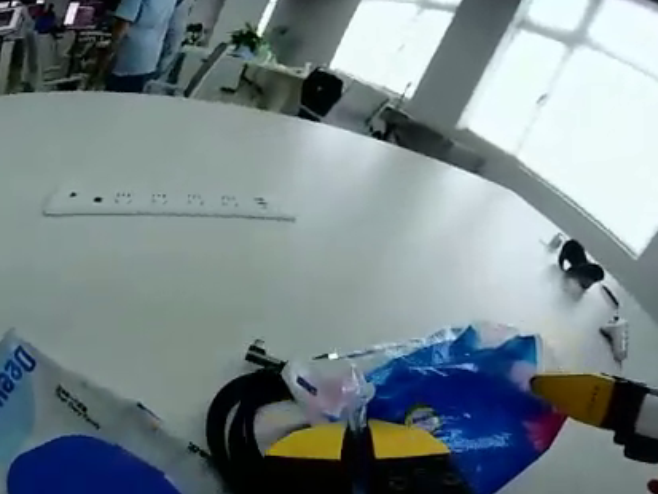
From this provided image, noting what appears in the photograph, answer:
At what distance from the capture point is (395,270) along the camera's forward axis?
39.2 centimetres

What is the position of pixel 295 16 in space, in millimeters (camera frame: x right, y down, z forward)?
(-636, -4035, 4873)

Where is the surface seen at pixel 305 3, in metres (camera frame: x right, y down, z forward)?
(-0.468, -4.164, 4.655)

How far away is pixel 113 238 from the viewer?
0.855ft

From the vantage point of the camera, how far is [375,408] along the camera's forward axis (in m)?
0.124

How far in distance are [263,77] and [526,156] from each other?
3.560 meters

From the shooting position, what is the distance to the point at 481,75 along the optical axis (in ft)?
7.657

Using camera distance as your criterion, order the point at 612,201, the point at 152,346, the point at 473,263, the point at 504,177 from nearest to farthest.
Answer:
1. the point at 152,346
2. the point at 473,263
3. the point at 612,201
4. the point at 504,177

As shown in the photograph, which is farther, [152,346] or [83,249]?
[83,249]

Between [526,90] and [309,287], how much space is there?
261.9cm

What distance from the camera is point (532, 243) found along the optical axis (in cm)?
83.4

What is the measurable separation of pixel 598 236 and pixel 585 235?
9.2 cm

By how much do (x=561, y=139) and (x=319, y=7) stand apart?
168.80 inches

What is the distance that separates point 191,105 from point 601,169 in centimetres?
226.4

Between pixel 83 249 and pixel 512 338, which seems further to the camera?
pixel 83 249

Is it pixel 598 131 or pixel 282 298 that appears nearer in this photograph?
pixel 282 298

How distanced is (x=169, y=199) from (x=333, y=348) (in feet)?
0.789

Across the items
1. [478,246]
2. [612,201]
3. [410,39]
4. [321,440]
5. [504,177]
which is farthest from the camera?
[410,39]

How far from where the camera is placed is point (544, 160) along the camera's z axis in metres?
1.978

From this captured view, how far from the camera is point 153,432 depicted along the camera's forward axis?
0.135 meters

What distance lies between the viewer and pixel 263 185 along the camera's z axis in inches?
17.90

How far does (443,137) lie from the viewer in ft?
7.433

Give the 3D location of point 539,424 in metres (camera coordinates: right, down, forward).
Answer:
(0.102, 0.084, 0.123)
